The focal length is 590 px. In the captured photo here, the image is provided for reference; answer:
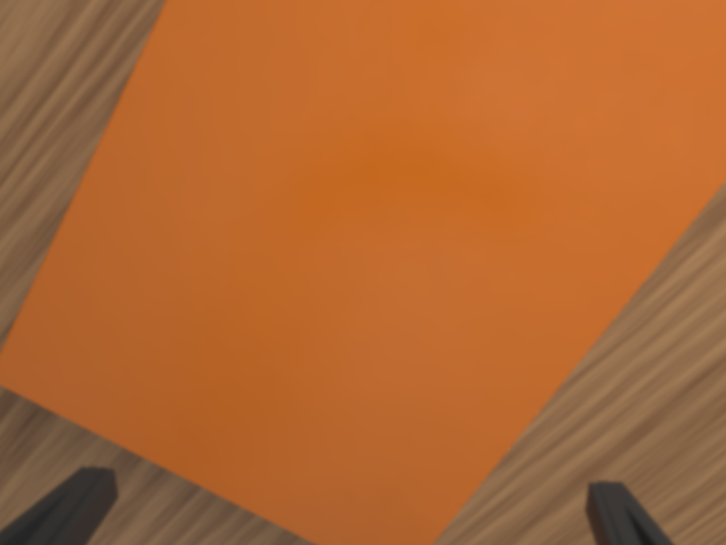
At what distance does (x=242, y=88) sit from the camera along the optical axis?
0.167m

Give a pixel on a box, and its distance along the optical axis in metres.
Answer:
(399, 158), 0.169 metres

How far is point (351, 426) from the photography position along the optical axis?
204mm

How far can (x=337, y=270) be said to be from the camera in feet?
0.604

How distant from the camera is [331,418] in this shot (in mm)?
204

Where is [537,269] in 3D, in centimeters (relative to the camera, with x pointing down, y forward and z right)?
(-0.1, 17.6, 5.3)

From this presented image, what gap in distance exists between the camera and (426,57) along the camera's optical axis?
0.157 m

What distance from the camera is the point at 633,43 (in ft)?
0.489

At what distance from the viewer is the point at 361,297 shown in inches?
7.34

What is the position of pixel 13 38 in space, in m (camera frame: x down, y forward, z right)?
(-0.087, 0.227, -0.128)

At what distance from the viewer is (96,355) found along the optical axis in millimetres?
205
